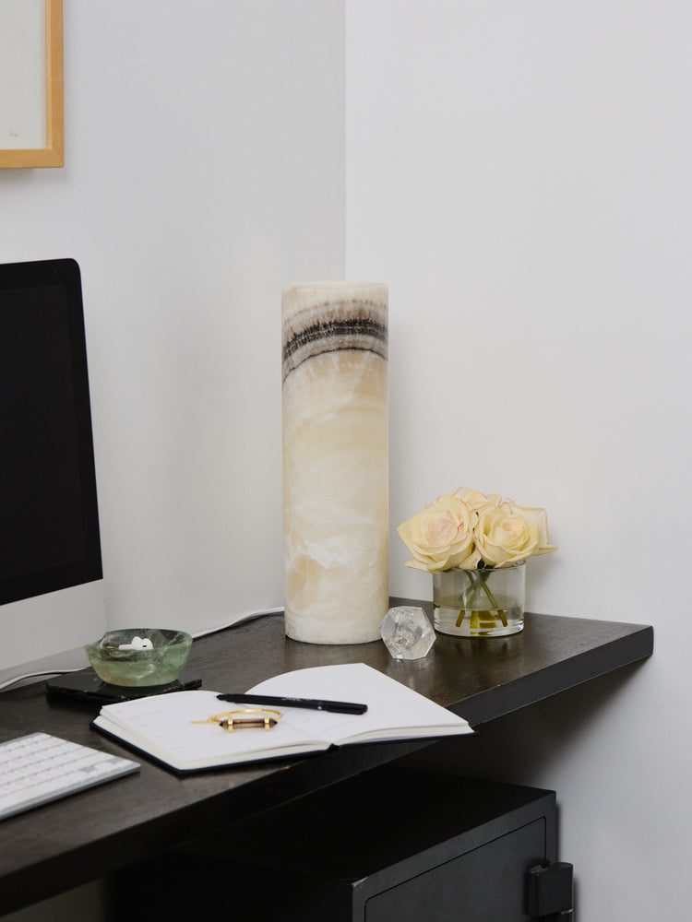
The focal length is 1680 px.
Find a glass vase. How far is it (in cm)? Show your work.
Position in the image: (480, 601)
Edge pixels: (433, 607), (524, 595)
Span in pixels = √((524 - 433)² + (607 - 595)²) = 92 px
Physical span ≈ 9.9 cm
Depth = focal length × physical span / span in pixels = 1680 × 9.9 / 92 = 180.8 cm
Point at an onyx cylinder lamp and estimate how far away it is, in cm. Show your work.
Position in the image: (334, 462)
Edge pixels: (334, 282), (334, 642)
Span in pixels = 642 - 282 = 360 px
Physical span ≈ 37.7 cm
Depth = focal length × physical span / span in pixels = 1680 × 37.7 / 360 = 175.9 cm
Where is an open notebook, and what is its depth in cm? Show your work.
Position in the image: (290, 732)
Edge pixels: (96, 726), (461, 718)
Span in pixels = √((461 - 96)² + (726 - 718)²) = 365 px
Physical span ≈ 30.8 cm
Depth = focal length × physical span / span in pixels = 1680 × 30.8 / 365 = 141.8 cm
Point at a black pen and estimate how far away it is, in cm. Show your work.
Position in the image: (295, 702)
Edge pixels: (216, 696), (365, 709)
Span in pixels = √((365 - 216)² + (709 - 696)²) = 150 px
Physical span ≈ 12.9 cm
Depth = focal length × physical span / span in pixels = 1680 × 12.9 / 150 = 144.5 cm
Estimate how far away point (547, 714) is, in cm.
192.2
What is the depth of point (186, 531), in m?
1.835
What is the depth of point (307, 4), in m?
1.988
